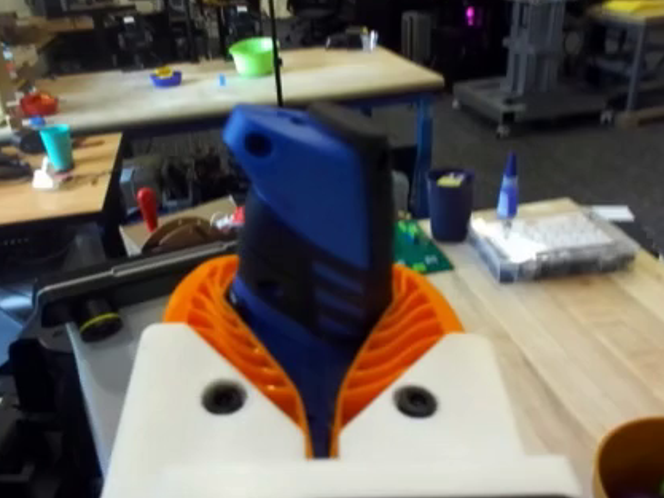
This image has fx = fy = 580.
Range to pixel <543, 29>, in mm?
3791 mm.
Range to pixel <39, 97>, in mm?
2083 mm.
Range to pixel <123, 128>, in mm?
1971 mm.
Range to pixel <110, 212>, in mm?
1454 mm.
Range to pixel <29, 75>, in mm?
2475 mm.
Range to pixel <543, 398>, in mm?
608 mm.
